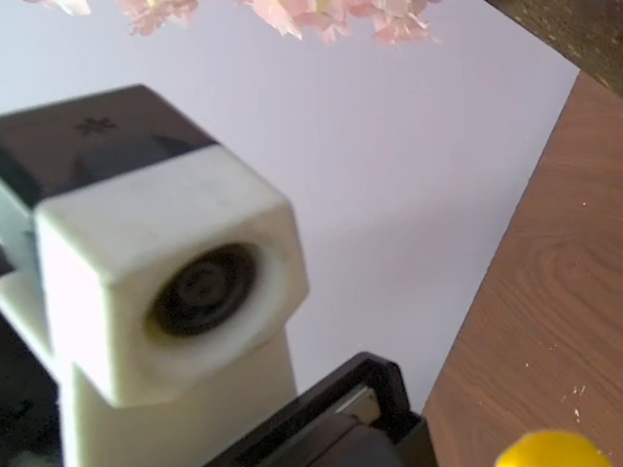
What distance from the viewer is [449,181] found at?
0.716 meters

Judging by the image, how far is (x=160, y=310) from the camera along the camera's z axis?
10.6cm

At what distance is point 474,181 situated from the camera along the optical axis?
71.4 centimetres

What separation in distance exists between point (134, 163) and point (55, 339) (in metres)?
0.030

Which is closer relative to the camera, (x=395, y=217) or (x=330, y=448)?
(x=330, y=448)

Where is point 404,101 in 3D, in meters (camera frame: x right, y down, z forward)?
(0.111, -0.148, 0.700)

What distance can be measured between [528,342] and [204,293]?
0.504 metres

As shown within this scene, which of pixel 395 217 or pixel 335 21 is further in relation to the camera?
pixel 395 217

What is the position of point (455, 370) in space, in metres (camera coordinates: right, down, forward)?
(0.174, 0.158, 0.699)

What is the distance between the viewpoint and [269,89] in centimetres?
70.1

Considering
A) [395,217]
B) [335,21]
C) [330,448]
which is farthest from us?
[395,217]

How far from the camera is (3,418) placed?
0.193m

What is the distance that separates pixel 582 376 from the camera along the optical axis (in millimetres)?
438

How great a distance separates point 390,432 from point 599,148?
0.496 m

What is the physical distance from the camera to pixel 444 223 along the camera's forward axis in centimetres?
72.6

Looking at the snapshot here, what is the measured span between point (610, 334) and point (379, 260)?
354mm

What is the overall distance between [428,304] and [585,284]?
0.282m

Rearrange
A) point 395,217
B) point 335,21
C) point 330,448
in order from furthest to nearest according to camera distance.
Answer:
point 395,217 → point 335,21 → point 330,448

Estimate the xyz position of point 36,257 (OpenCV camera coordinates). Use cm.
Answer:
(-4.0, 0.3, 11.4)

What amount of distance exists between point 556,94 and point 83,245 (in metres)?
0.702

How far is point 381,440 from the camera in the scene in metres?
0.142

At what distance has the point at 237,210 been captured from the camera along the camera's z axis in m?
0.106
